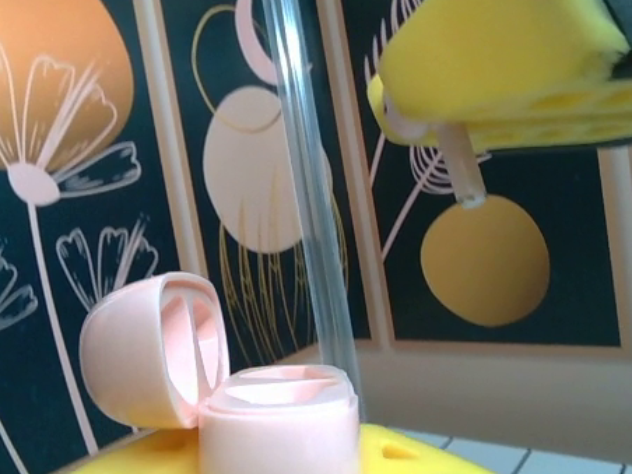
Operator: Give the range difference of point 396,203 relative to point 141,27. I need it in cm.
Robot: 15.1
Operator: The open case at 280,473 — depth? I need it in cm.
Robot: 6.0
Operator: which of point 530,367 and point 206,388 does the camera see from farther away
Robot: point 530,367
